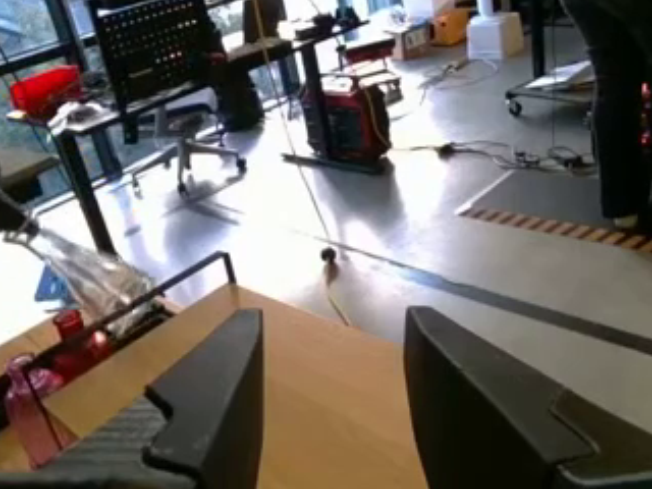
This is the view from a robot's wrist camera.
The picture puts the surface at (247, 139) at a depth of 4.20 metres.
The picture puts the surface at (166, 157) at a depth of 3.85 metres.
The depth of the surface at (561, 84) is 3.48 metres.
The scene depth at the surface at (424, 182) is 3.17 metres.
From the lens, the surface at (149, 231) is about 3.24 metres away.
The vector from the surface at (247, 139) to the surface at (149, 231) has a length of 1.20 metres.
